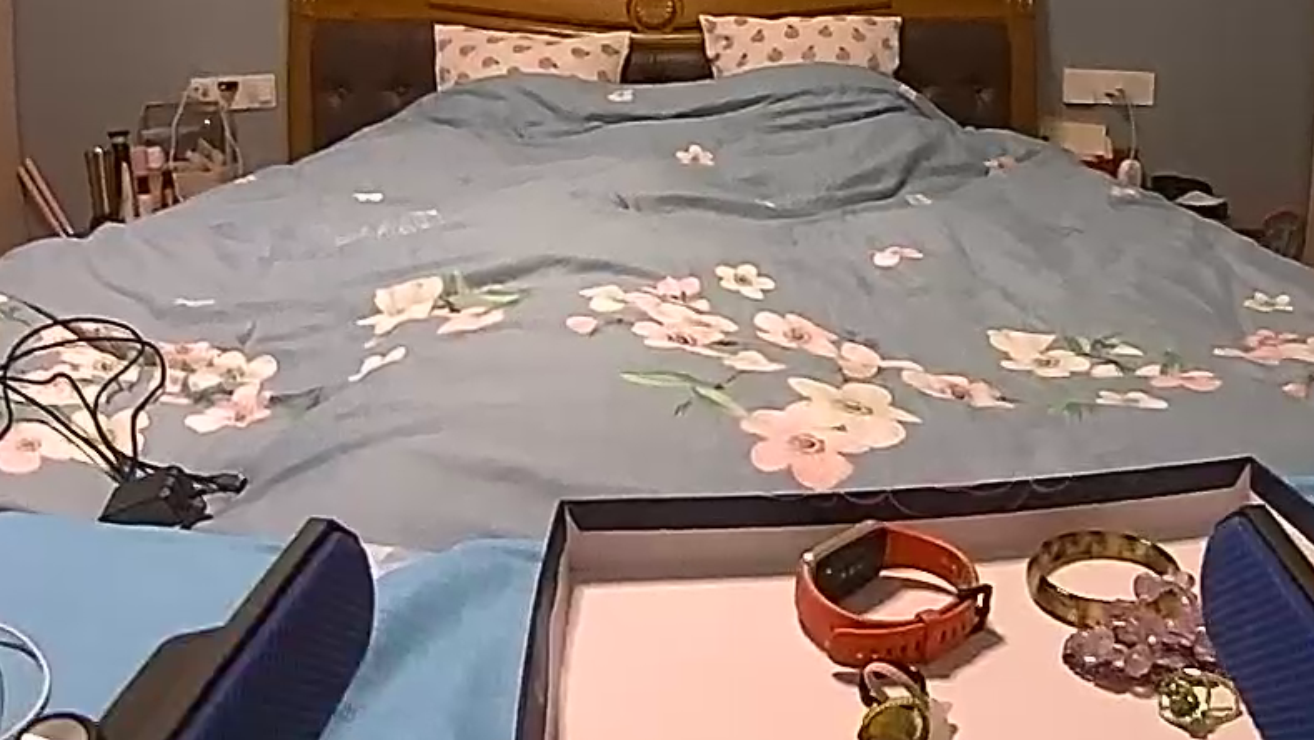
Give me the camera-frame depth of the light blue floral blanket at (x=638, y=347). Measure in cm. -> 74.1
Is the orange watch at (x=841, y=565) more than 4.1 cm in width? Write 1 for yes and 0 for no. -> 1
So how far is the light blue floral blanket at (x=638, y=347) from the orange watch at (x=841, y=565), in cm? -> 40.0
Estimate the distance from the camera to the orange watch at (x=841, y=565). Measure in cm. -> 36.3
